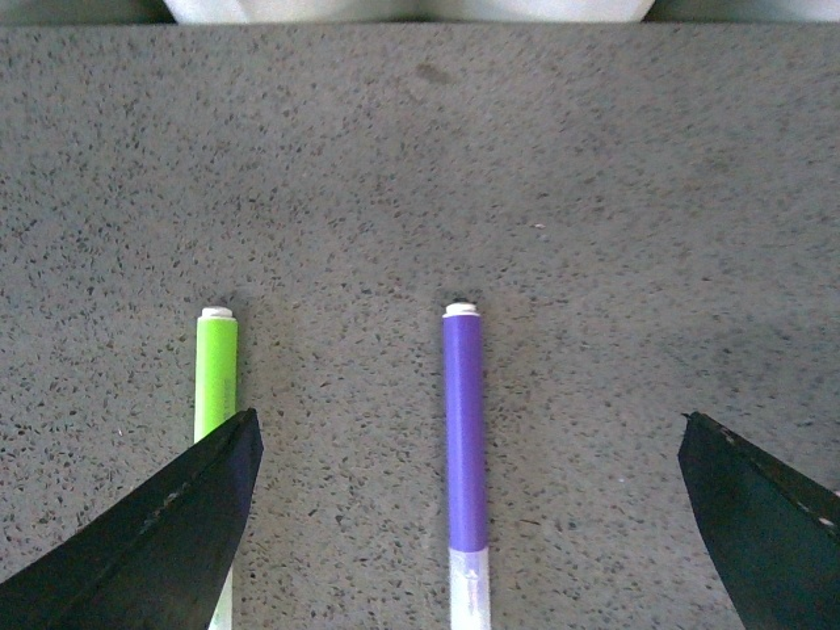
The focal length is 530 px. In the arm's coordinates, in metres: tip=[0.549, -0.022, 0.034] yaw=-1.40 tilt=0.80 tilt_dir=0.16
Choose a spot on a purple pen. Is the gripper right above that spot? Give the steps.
Purple pen: pixel (463, 448)
Going straight down, the gripper lands at: (432, 450)
Error right in the image ≈ 0.011 m
Error up in the image ≈ 0.001 m
Image right, in the arm's axes = (cos(yaw), sin(yaw)) = (cos(-1.40), sin(-1.40)) = (0.170, -0.985)
Image up, in the arm's axes = (-sin(yaw), cos(yaw)) = (0.985, 0.170)
Move = error right · image right + error up · image up = 0.011 · (0.170, -0.985) + 0.001 · (0.985, 0.170) = (0.003, -0.011) m
New position = tip + move = (0.549, -0.022) + (0.003, -0.011) = (0.552, -0.033) m
Length of the move = √(0.003² + (-0.011)²) = 0.011 m
Lined up (within 0.02 m)? 0.011 < 0.02, so yes
